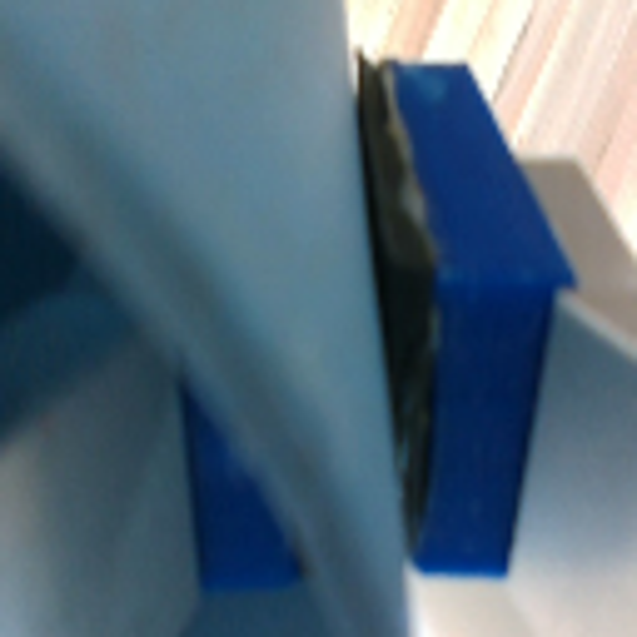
Input: Distance of the surface at column 410, row 52 from the lens in cm?
Output: 44.9
Input: How far does the surface at column 564, row 42 lie from the point of view of this shot in cm?
Output: 50.8
Input: how far the surface at column 619, row 136 from the surface at column 564, row 42
(Unit: cm)
Output: 9.3
